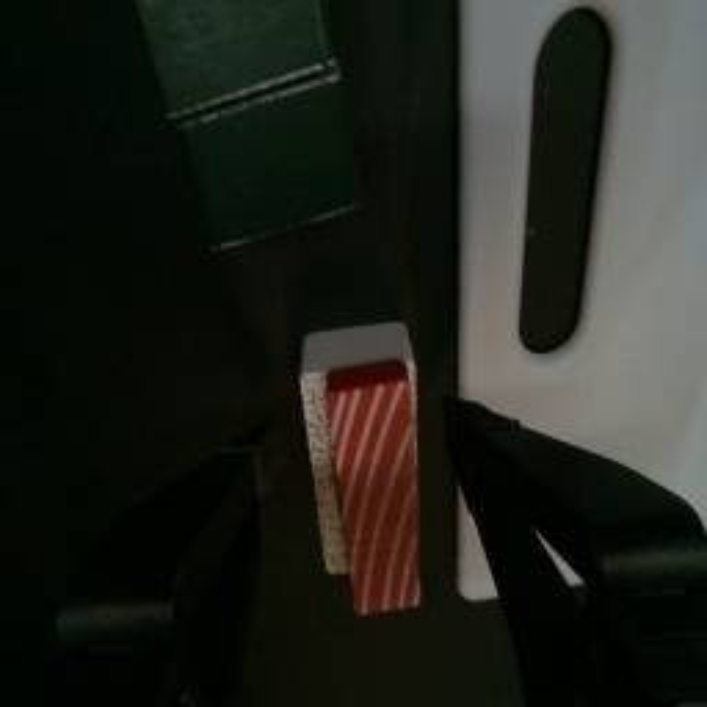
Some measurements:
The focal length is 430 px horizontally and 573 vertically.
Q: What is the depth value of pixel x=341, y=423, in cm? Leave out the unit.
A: 14
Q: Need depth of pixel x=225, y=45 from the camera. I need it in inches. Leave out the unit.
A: 3
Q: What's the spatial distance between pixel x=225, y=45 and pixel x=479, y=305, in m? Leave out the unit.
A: 0.10
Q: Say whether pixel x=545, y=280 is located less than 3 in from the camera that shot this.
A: nope
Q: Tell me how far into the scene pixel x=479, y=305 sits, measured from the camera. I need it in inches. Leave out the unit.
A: 6
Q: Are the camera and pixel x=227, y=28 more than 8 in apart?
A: nope
